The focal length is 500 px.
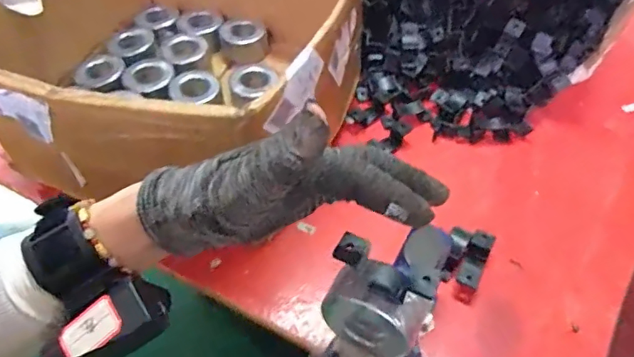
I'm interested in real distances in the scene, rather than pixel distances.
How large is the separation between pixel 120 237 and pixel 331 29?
266 mm

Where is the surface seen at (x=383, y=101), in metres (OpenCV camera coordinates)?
(0.083, -0.097, 0.630)

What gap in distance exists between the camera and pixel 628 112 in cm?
62.8

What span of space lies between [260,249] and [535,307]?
27.0 cm

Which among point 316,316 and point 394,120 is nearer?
point 316,316

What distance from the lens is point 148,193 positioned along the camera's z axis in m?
0.272

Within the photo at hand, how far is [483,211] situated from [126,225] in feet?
1.251

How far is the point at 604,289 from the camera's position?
47.4 centimetres

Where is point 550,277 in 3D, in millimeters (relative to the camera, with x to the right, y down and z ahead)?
(227, 96, 485)

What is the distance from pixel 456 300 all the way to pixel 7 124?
449mm

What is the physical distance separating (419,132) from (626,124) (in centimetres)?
25.9

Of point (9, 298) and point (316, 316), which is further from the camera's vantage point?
point (316, 316)

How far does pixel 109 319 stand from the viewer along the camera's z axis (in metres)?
0.273

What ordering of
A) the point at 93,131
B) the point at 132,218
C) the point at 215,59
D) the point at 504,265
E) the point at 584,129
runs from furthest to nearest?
the point at 215,59, the point at 584,129, the point at 504,265, the point at 93,131, the point at 132,218

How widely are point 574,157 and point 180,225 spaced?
1.607 feet

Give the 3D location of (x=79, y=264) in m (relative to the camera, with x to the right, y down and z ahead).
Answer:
(-0.137, 0.050, 0.290)

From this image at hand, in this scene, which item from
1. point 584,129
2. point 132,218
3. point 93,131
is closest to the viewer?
point 132,218

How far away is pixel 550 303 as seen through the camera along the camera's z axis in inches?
18.41

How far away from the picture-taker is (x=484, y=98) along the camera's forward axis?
60.7 centimetres

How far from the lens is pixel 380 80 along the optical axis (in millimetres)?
642

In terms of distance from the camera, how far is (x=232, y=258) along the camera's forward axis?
19.93 inches

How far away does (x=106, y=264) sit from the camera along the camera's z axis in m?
0.291

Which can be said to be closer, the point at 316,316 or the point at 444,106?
the point at 316,316
